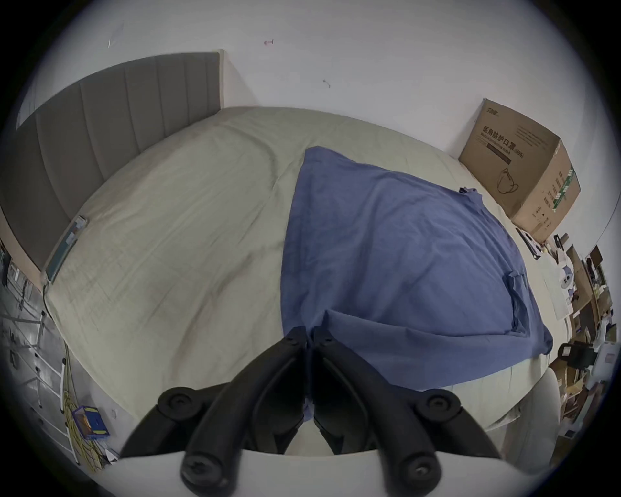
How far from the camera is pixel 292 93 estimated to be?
75.0cm

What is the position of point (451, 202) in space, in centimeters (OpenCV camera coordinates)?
(34.7, -11.6, 35.8)

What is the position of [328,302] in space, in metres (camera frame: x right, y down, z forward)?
(0.016, 0.050, 0.167)

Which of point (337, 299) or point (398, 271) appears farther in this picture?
point (398, 271)

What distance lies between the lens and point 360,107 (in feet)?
2.54

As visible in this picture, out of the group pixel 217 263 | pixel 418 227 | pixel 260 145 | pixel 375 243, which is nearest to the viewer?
pixel 217 263

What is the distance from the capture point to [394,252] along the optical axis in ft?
0.72

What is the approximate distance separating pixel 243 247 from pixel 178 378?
15.6 cm

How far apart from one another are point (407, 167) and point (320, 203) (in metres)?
0.36

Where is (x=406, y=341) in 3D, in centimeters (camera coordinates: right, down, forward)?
(8.9, 8.6, 14.3)

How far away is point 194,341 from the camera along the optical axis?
131mm

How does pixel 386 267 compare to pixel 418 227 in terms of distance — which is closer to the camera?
pixel 386 267

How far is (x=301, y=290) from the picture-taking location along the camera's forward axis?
17.6cm

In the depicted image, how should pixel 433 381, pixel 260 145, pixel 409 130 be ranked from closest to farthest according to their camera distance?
pixel 433 381, pixel 260 145, pixel 409 130

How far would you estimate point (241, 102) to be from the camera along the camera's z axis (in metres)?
0.79

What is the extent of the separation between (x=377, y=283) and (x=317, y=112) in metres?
0.94

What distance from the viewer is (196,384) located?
10.7 cm

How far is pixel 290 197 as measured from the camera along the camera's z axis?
0.28 meters

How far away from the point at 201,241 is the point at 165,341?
0.12 metres

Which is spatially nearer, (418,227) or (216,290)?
(216,290)

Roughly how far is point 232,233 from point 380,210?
222 mm

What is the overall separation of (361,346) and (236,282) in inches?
5.31

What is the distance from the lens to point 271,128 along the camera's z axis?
495mm
